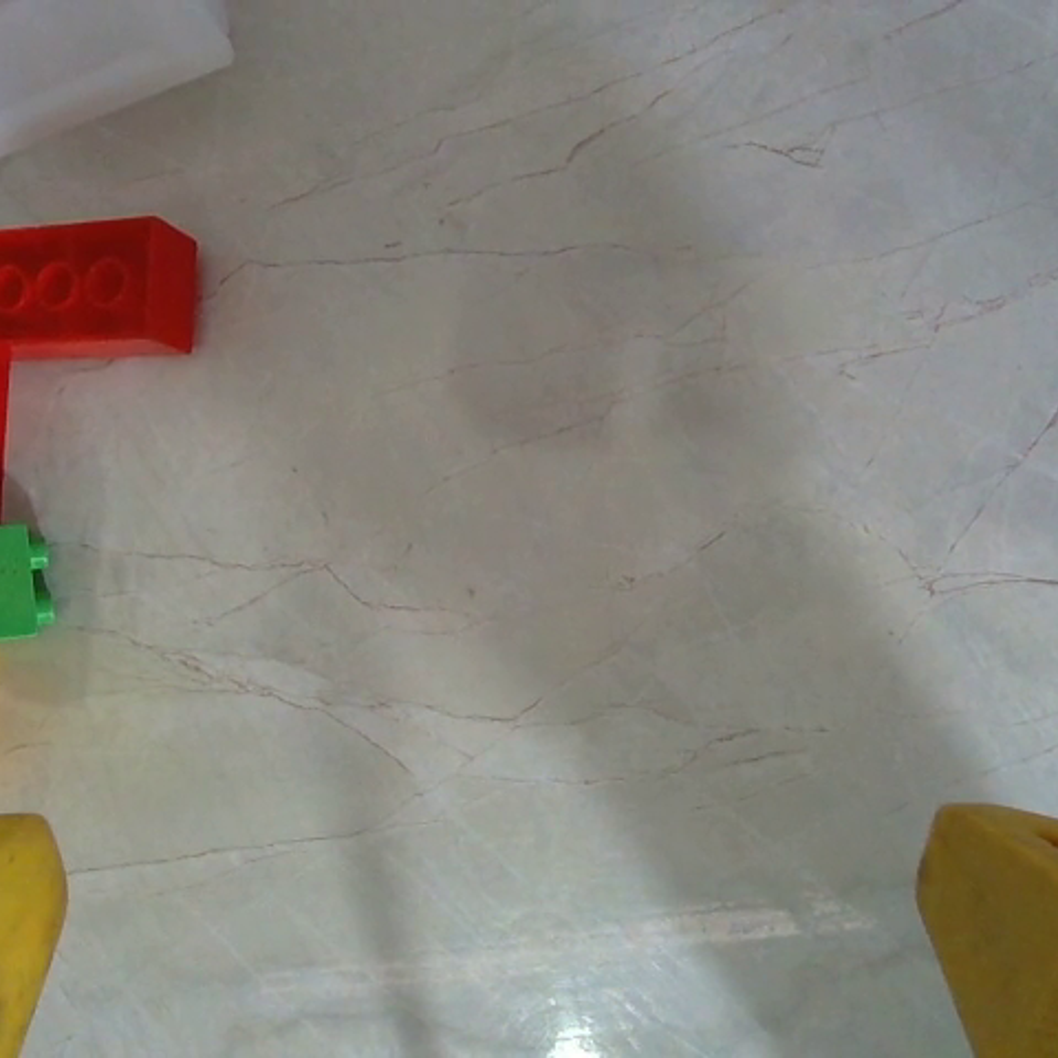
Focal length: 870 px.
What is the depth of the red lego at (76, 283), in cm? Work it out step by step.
Real span ≈ 3.4 cm
Edge pixels: (75, 223), (79, 355)
Span in the image = √((79 - 75)² + (355 - 223)²) = 132 px
Distance = focal length · real span / span in the image = 870 · 3.4 / 132 = 22.4 cm
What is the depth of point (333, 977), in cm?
22.3
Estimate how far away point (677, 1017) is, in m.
0.199
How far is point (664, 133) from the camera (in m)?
0.206
